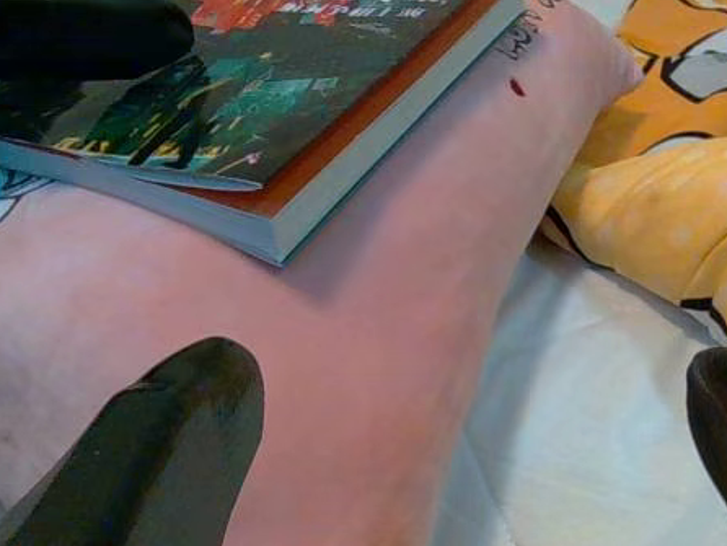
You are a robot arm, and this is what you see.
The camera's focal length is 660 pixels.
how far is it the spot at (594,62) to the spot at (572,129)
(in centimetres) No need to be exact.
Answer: ~6 centimetres
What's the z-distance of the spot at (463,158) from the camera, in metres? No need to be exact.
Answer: 0.25 metres from the camera.
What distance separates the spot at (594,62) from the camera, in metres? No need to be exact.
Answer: It's 0.34 metres away.
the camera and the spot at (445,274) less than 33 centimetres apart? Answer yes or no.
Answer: yes
